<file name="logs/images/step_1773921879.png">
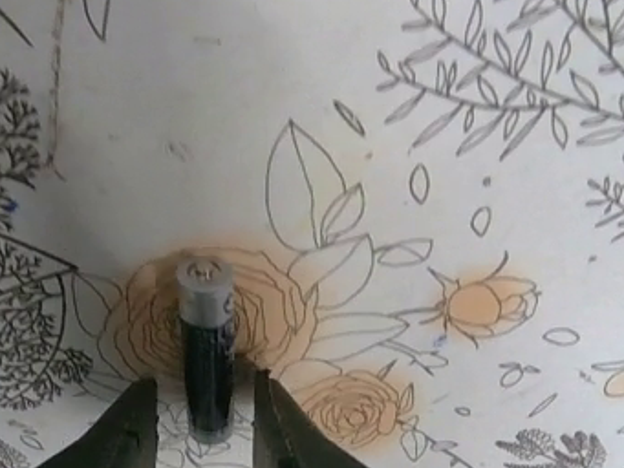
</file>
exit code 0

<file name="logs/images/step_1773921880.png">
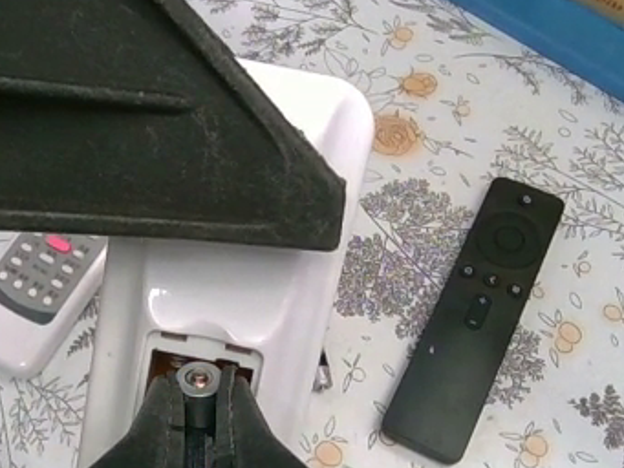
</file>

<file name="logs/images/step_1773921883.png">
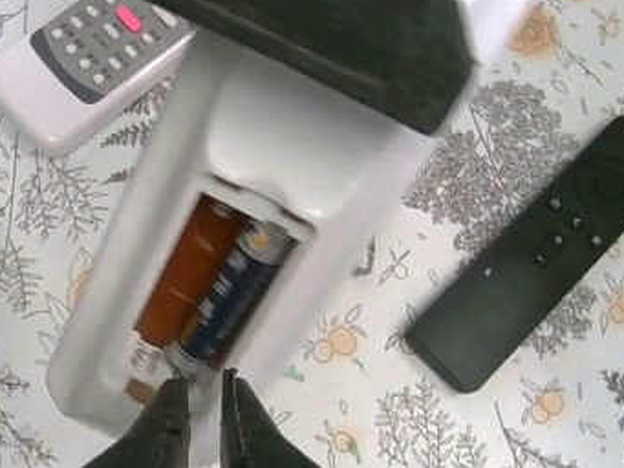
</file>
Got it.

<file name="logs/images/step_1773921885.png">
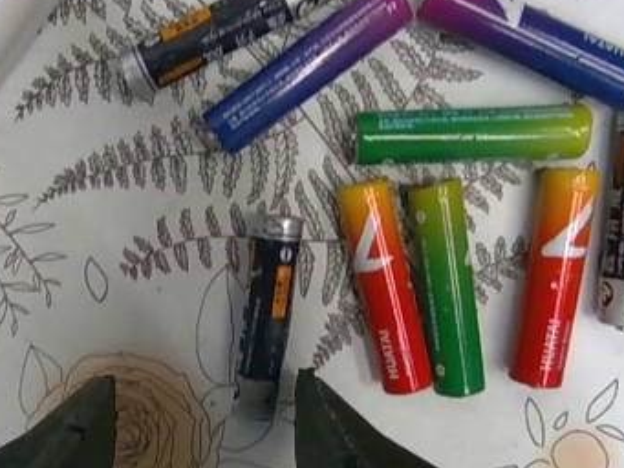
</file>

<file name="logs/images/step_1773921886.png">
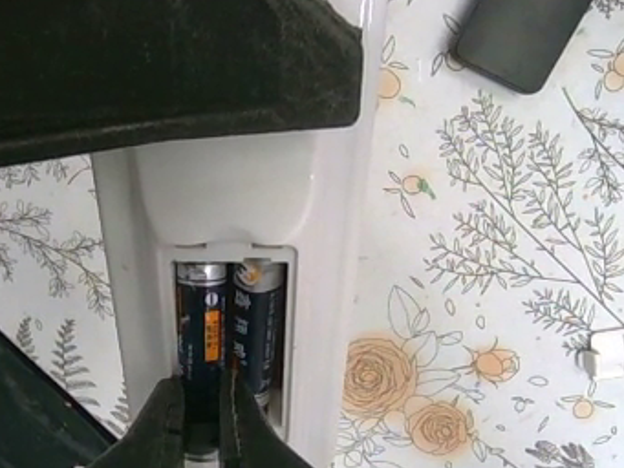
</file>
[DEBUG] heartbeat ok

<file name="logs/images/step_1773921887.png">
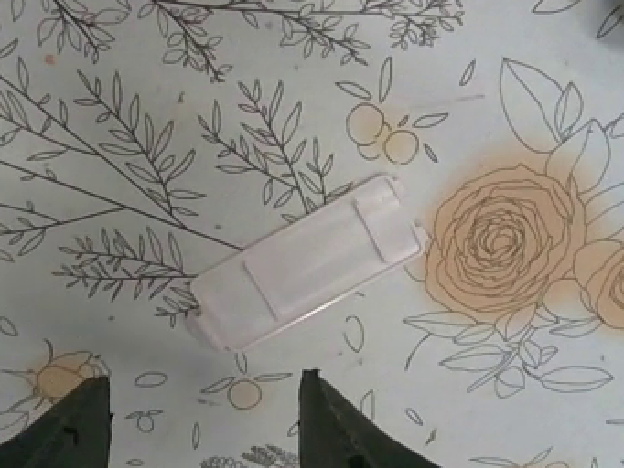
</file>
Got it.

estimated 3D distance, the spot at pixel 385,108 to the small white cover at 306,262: 4 centimetres.
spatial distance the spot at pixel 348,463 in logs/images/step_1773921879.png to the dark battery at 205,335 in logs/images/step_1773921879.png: 4 centimetres.
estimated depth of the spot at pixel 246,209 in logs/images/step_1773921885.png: 15 centimetres.
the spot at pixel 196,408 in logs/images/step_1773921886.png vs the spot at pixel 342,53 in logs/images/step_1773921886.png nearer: The spot at pixel 342,53 in logs/images/step_1773921886.png.
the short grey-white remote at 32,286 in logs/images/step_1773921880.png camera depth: 35 centimetres.
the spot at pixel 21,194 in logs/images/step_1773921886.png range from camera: 30 centimetres.
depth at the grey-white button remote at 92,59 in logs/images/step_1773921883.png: 32 centimetres.
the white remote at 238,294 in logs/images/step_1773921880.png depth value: 14 centimetres.
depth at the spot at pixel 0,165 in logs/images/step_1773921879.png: 11 centimetres.
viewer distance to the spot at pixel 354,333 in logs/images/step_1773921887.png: 19 centimetres.
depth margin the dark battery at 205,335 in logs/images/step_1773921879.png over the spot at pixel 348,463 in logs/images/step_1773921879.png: 3 centimetres.
